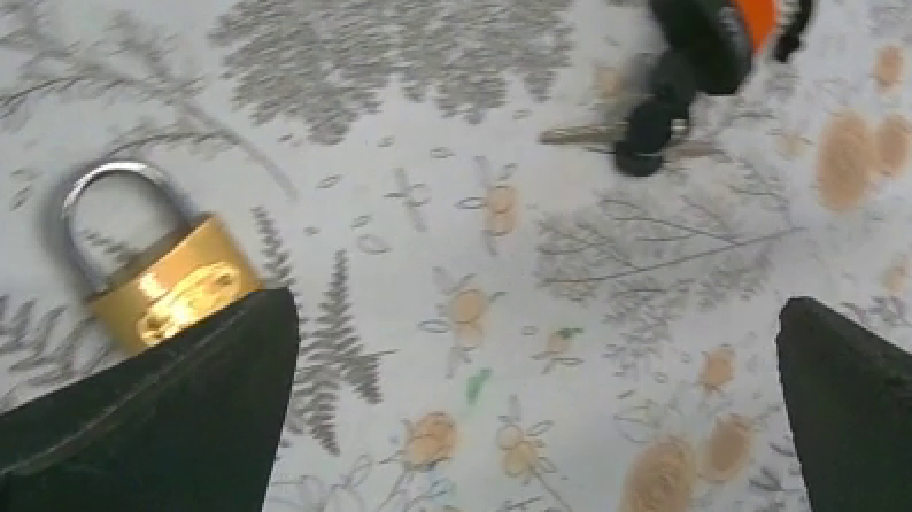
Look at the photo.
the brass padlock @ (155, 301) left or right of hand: left
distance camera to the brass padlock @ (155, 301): 21.7 cm
